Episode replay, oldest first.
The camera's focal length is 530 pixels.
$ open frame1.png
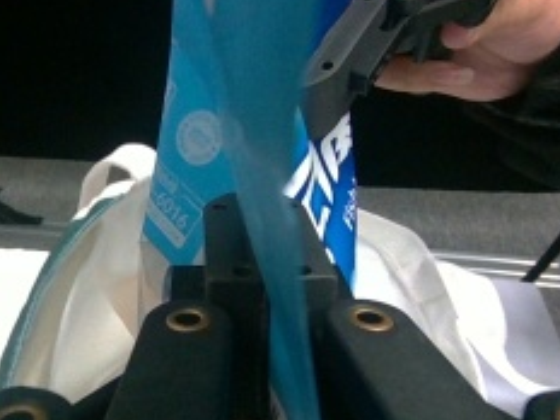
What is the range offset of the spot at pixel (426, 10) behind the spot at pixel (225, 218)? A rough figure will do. 7 cm
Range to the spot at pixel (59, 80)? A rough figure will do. 119 cm
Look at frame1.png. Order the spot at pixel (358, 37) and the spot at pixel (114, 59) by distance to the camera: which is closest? the spot at pixel (358, 37)
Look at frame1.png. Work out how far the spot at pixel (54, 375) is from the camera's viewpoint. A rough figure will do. 27 cm
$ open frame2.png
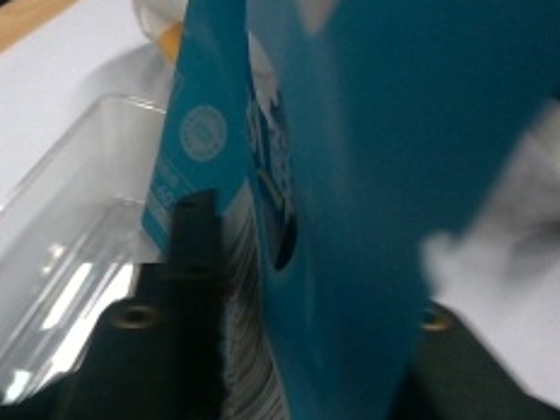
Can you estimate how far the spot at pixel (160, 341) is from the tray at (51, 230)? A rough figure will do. 26 cm
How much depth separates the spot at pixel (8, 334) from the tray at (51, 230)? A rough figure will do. 5 cm
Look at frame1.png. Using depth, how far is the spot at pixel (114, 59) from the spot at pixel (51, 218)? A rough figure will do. 45 cm
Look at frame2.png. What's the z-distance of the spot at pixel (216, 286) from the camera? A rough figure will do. 9 cm
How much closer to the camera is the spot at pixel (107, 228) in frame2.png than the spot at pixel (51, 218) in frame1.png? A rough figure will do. 98 cm
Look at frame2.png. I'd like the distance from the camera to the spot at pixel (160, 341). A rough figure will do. 7 cm
